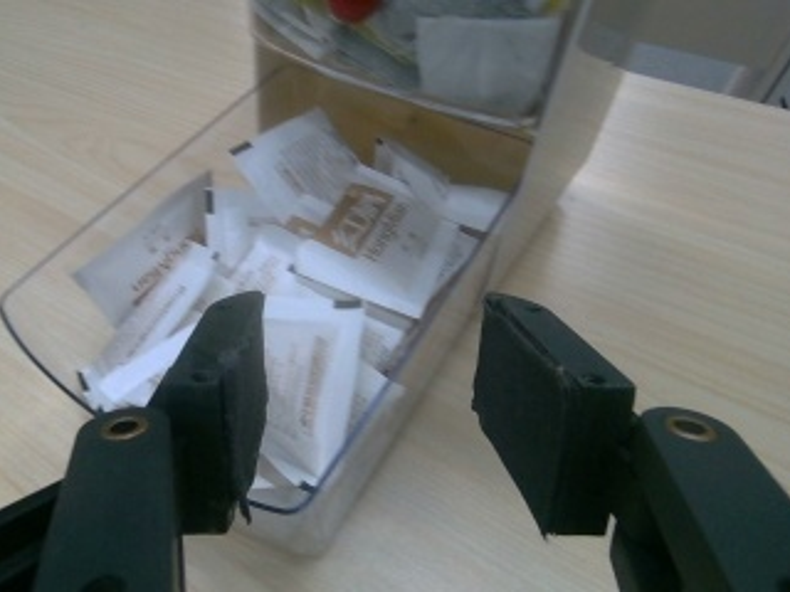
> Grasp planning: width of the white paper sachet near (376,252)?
approximately 4.6 centimeters
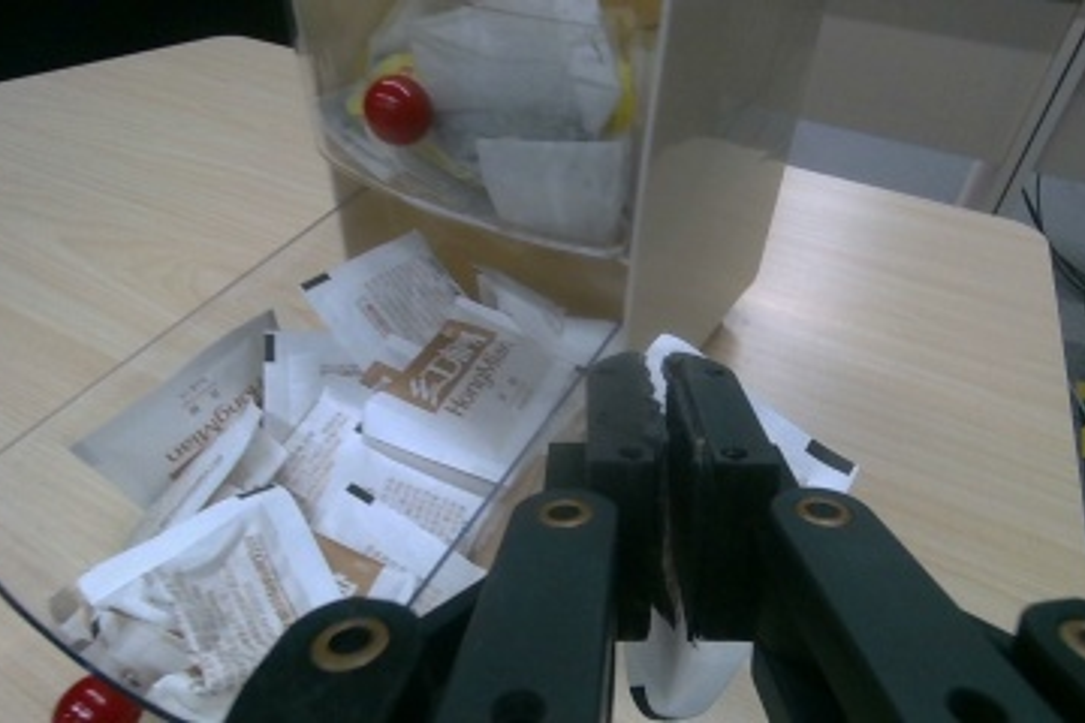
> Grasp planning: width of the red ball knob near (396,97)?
approximately 1.6 centimeters
